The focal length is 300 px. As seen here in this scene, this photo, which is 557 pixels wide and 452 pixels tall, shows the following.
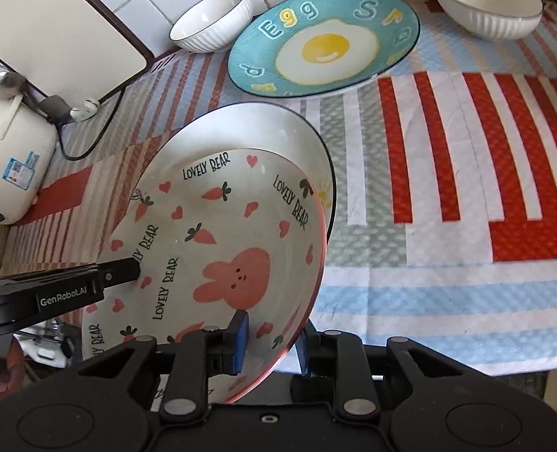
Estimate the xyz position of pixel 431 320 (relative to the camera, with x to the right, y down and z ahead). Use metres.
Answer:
(0.095, 0.056, 0.165)

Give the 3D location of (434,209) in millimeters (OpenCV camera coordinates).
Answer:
(106, -13, 188)

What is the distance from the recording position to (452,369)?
66 millimetres

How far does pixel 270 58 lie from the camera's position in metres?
0.301

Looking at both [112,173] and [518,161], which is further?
[112,173]

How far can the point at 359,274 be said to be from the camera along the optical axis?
0.194m

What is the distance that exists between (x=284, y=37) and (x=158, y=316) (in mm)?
320

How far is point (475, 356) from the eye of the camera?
144 mm

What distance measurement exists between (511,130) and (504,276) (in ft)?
0.388

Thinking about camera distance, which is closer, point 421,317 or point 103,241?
point 421,317

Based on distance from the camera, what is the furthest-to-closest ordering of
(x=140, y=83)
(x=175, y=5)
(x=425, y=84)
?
1. (x=140, y=83)
2. (x=175, y=5)
3. (x=425, y=84)

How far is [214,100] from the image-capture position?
32.1cm

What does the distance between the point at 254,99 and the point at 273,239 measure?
182 mm

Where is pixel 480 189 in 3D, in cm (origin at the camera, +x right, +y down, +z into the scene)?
(14.1, -2.8, 17.8)

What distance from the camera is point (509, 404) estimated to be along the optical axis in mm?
45

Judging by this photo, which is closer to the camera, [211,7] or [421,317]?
[421,317]

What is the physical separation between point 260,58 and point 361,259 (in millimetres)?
244

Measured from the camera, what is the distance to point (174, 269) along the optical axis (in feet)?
0.671

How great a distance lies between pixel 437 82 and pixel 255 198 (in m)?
0.189

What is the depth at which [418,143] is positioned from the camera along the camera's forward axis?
20.9 cm

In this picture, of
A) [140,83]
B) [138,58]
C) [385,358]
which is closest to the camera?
[385,358]

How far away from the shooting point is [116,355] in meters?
0.074

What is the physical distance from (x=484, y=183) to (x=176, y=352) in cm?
21.3
